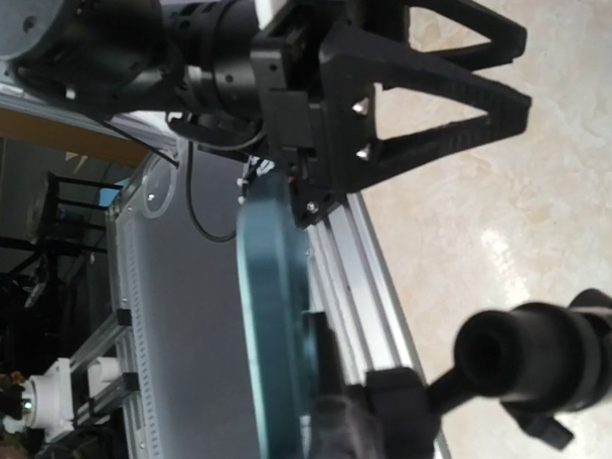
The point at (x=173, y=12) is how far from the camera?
Approximately 23.4 cm.
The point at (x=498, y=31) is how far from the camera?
Approximately 22.4 cm.
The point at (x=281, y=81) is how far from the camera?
Approximately 18.7 cm.
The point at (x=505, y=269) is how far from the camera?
Approximately 36.7 cm.
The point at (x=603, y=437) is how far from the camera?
Approximately 29.2 cm.
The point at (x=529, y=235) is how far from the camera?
Approximately 35.7 cm.
